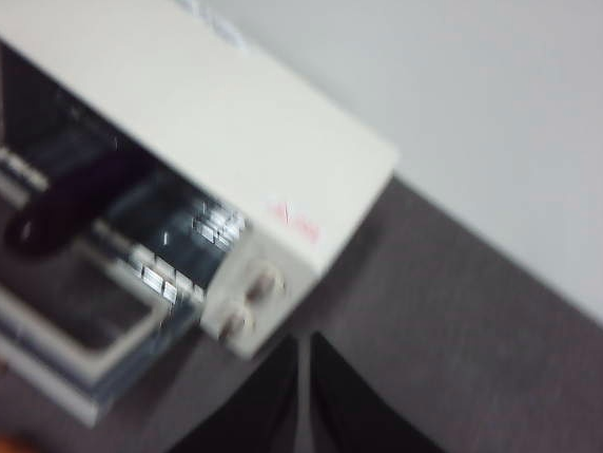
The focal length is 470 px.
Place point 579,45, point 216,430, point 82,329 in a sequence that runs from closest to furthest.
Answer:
point 216,430, point 82,329, point 579,45

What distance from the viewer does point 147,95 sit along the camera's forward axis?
1.278 ft

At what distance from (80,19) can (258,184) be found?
213mm

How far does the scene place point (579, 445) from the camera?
0.637m

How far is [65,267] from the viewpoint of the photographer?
0.489 metres

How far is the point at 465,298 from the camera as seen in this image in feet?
2.356

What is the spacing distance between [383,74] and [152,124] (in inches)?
18.50

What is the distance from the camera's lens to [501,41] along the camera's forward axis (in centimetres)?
64.5

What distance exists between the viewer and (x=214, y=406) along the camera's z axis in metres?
0.468

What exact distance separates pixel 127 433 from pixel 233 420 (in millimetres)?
402

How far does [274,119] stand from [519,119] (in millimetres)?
424

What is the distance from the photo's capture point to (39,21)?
0.389 meters

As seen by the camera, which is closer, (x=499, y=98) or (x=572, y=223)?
(x=499, y=98)

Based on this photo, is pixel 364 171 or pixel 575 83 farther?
pixel 575 83

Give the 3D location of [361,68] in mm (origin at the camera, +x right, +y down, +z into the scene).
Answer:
(94, -249, 754)

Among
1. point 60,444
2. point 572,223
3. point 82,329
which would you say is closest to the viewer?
point 60,444

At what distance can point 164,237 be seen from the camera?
20.36 inches

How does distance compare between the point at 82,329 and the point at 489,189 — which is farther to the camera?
the point at 489,189

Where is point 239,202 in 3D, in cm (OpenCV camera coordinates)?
(-4.7, -1.8, 36.0)

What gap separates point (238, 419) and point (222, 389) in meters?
0.430

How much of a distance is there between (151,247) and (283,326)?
0.576ft

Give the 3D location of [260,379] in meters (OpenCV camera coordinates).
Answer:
(-0.008, 0.030, 0.093)

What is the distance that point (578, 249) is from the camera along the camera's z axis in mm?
767
